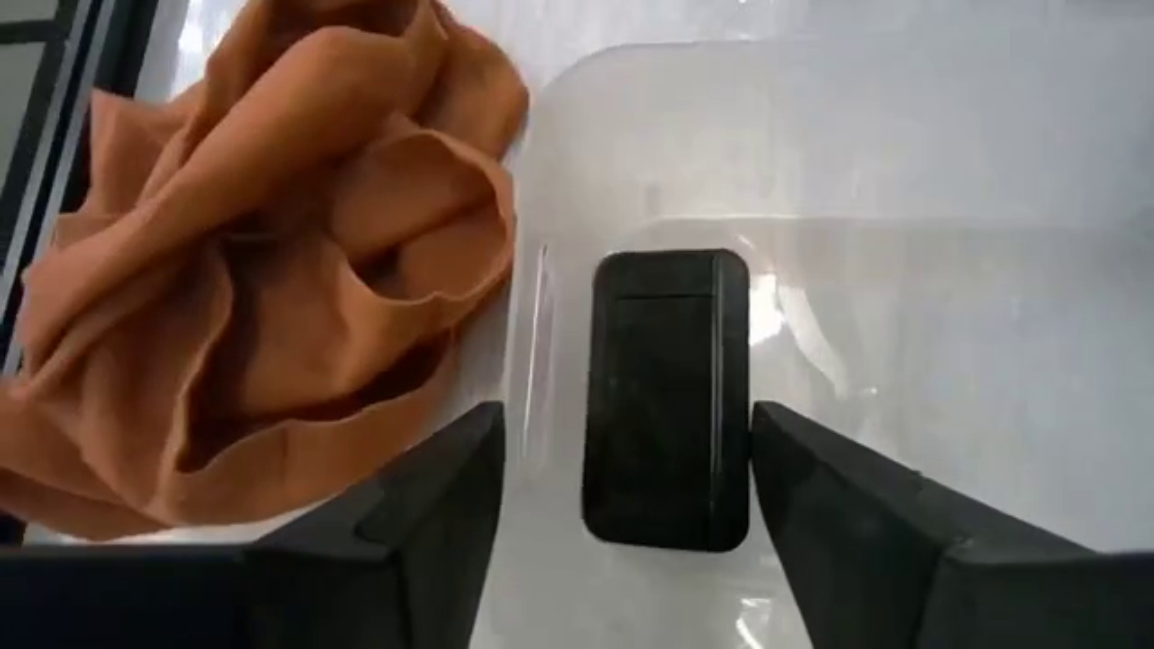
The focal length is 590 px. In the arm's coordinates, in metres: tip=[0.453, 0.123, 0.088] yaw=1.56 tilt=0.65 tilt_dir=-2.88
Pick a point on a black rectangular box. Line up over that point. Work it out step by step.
Black rectangular box: at (666, 397)
Spot straight below the gripper: (635, 432)
Error right in the picture ≈ 0.006 m
Error up in the picture ≈ 0.006 m
Picture right, in the arm's axes = (cos(yaw), sin(yaw)) = (cos(1.56), sin(1.56)) = (0.011, 1.000)
Picture up, in the arm's axes = (-sin(yaw), cos(yaw)) = (-1.000, 0.011)
Move = error right × picture right + error up × picture up = 0.006 × (0.011, 1.000) + 0.006 × (-1.000, 0.011) = (-0.006, 0.006) m
Target = tip + move = (0.453, 0.123) + (-0.006, 0.006) = (0.447, 0.129) m
Distance to move = √((-0.006)² + 0.006²) = 0.008 m
Lined up already (within 0.02 m)? 0.008 < 0.02, so yes
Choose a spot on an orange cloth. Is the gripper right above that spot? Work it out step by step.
Orange cloth: at (273, 271)
Spot straight below the gripper: (635, 432)
Error right in the picture ≈ -0.120 m
Error up in the picture ≈ 0.057 m
Picture right, in the arm's axes = (cos(yaw), sin(yaw)) = (cos(1.56), sin(1.56)) = (0.011, 1.000)
Picture up, in the arm's axes = (-sin(yaw), cos(yaw)) = (-1.000, 0.011)
Move = error right × picture right + error up × picture up = -0.120 × (0.011, 1.000) + 0.057 × (-1.000, 0.011) = (-0.058, -0.119) m
Target = tip + move = (0.453, 0.123) + (-0.058, -0.119) = (0.395, 0.004) m
Distance to move = √((-0.058)² + (-0.119)²) = 0.132 m
Lined up (within 0.02 m)? 0.132 ≥ 0.02, so no
